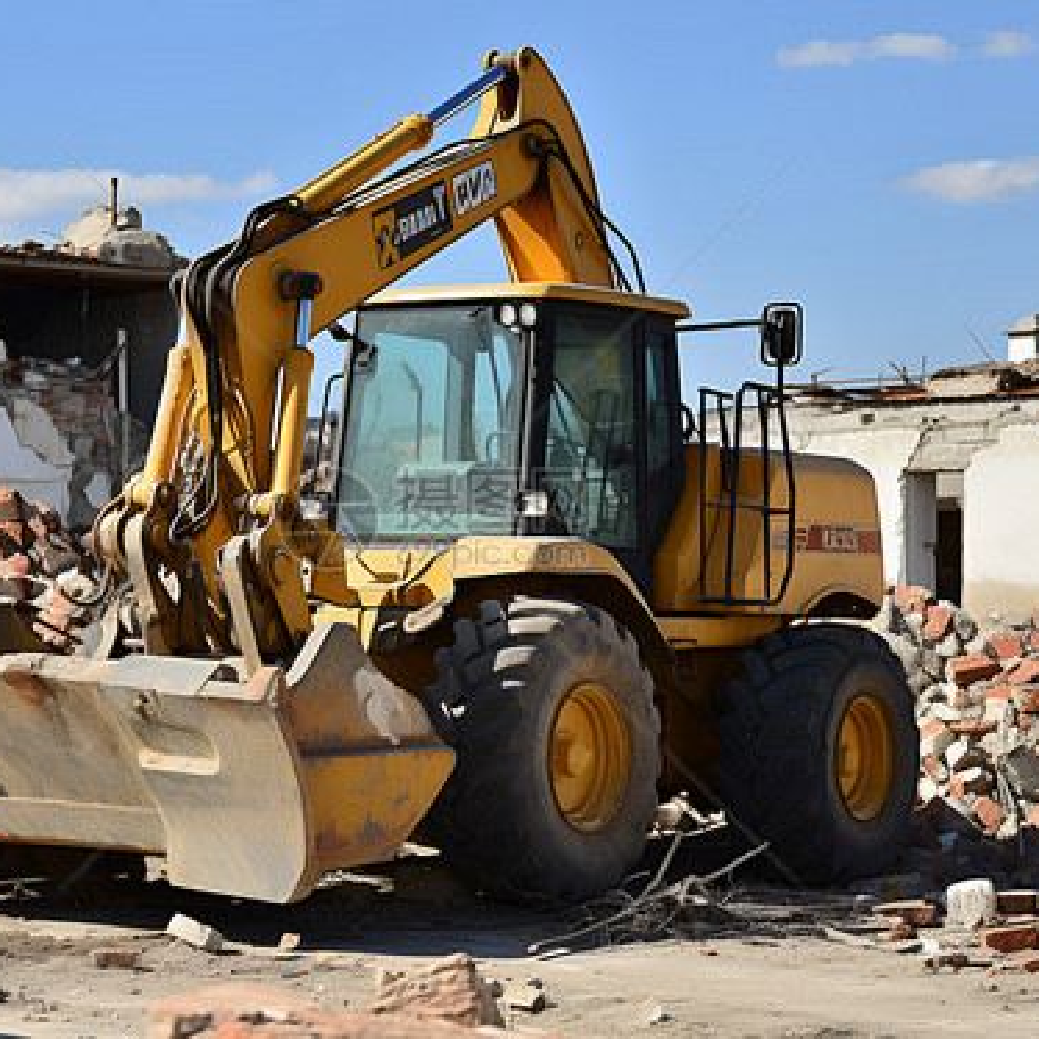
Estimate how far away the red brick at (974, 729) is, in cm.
1400.0
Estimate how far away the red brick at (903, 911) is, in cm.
885.2
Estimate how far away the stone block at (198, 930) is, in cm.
760.2
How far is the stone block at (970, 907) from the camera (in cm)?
885.9
